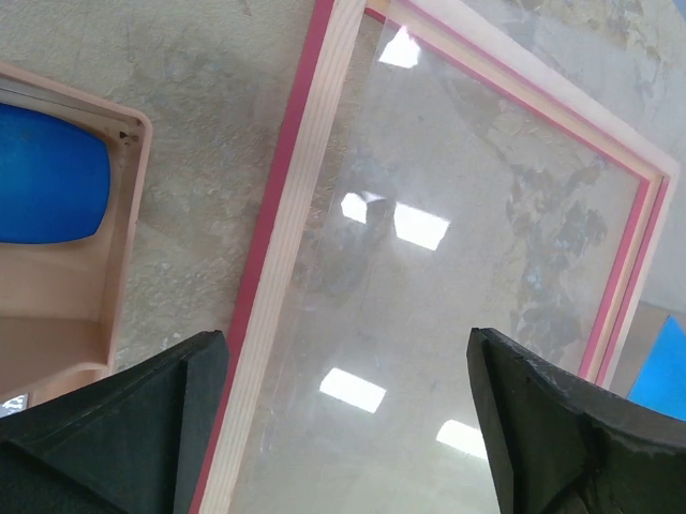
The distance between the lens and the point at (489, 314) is 0.31 m.
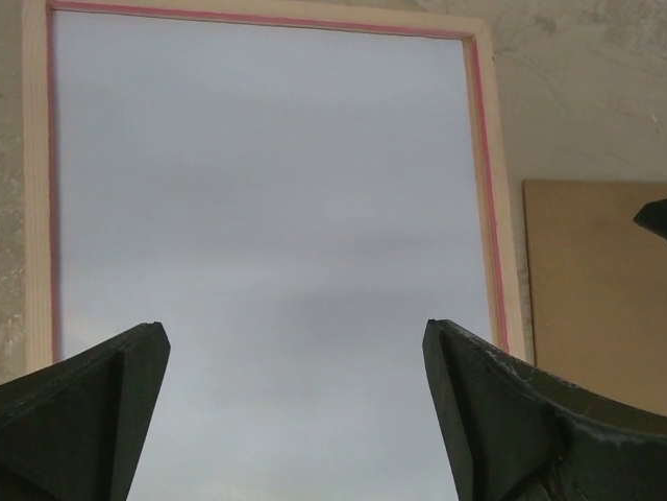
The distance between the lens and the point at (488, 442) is 0.10 m.
